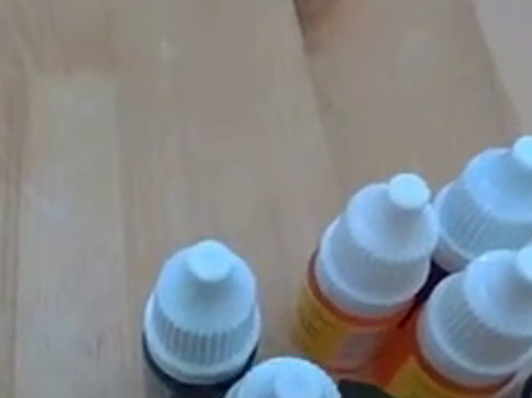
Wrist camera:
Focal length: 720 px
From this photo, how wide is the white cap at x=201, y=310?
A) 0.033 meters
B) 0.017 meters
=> B
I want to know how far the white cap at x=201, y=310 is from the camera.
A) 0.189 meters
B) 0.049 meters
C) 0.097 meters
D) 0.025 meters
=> C
